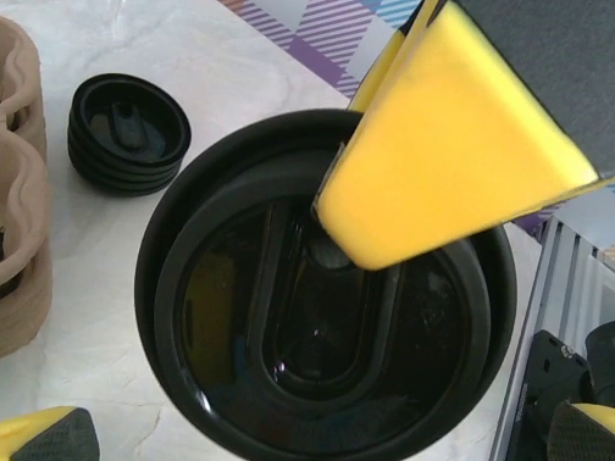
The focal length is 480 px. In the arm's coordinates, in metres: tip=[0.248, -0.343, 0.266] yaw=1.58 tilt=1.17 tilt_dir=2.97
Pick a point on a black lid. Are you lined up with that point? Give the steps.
Black lid: at (128, 132)
Where the gripper would land if lowered straight down: (299, 449)
Gap right in the image ≈ -0.082 m
Gap up in the image ≈ 0.281 m
Image right, in the arm's axes = (cos(yaw), sin(yaw)) = (cos(1.58), sin(1.58)) = (-0.009, 1.000)
Image up, in the arm's axes = (-sin(yaw), cos(yaw)) = (-1.000, -0.009)
Move = gap right · image right + gap up · image up = -0.082 · (-0.009, 1.000) + 0.281 · (-1.000, -0.009) = (-0.280, -0.085) m
New position = tip + move = (0.248, -0.343) + (-0.280, -0.085) = (-0.032, -0.428) m
Distance to move = √((-0.280)² + (-0.085)²) = 0.293 m
Lined up (within 0.02 m)? 0.293 ≥ 0.02, so no
